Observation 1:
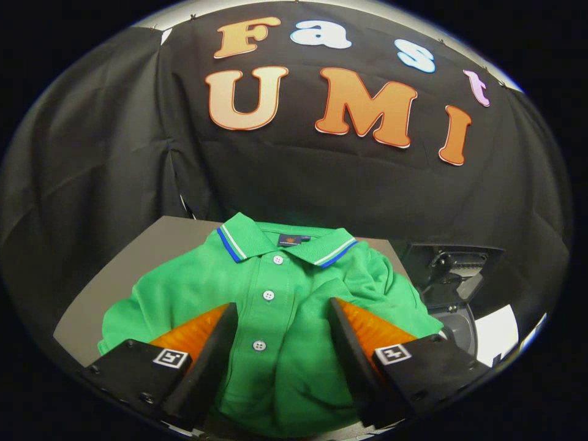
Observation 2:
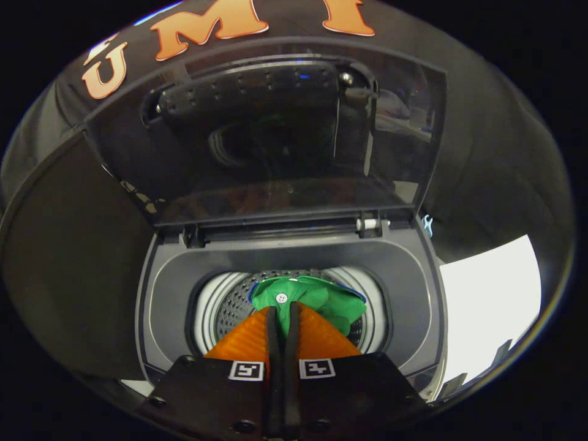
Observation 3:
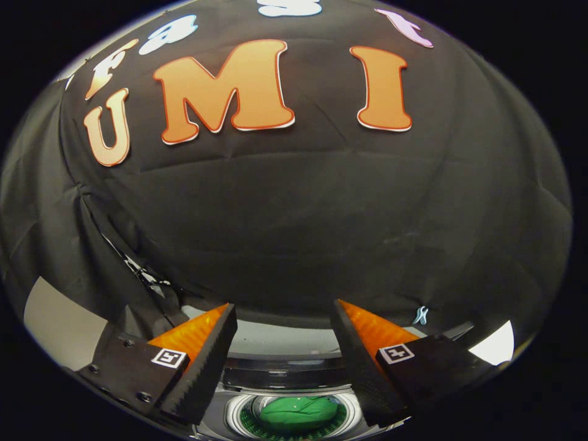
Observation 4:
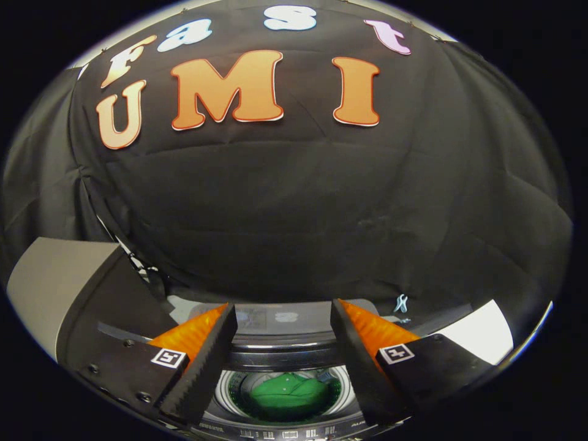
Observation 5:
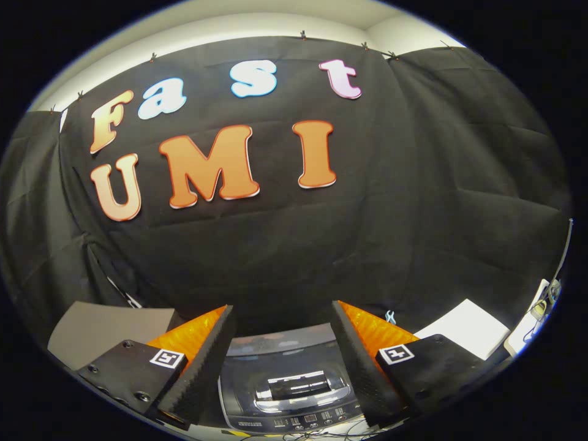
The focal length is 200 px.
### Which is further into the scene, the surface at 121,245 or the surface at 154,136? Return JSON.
{"result": "surface at 121,245"}

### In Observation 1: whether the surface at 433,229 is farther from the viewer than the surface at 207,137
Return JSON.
{"result": true}

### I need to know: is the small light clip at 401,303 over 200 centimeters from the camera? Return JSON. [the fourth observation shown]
{"result": false}

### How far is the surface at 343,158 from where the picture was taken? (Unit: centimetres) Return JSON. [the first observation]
{"result_cm": 68.5}

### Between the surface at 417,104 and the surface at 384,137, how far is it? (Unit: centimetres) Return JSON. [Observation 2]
{"result_cm": 7.8}

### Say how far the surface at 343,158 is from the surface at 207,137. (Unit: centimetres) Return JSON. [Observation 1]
{"result_cm": 54.3}

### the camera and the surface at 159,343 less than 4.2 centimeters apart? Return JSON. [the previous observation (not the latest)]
{"result": false}

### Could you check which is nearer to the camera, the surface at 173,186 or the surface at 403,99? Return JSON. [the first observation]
{"result": "surface at 403,99"}

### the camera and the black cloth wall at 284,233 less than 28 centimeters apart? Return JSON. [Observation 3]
{"result": false}

